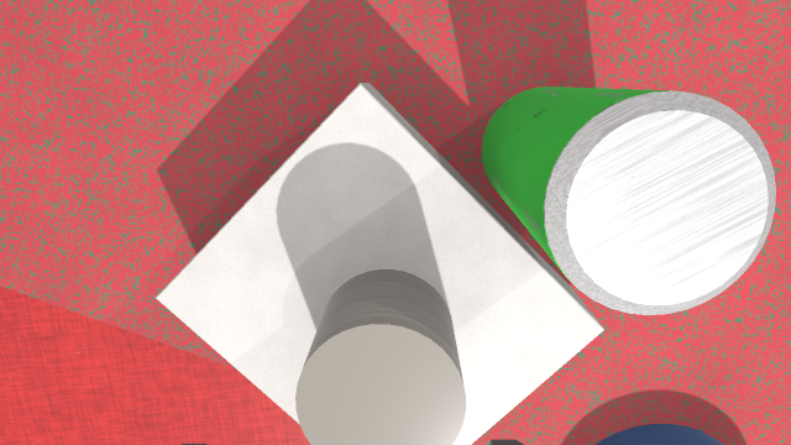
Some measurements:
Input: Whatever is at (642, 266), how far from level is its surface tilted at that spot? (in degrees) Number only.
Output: 0
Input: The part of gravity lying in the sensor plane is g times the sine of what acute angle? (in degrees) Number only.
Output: 13
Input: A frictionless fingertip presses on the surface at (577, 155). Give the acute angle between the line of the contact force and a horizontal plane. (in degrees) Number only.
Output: 46
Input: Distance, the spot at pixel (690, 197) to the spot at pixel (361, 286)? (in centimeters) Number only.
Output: 11.3
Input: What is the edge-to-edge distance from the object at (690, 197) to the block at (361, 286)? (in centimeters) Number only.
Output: 0.7
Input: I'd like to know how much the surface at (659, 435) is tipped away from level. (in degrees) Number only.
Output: 90
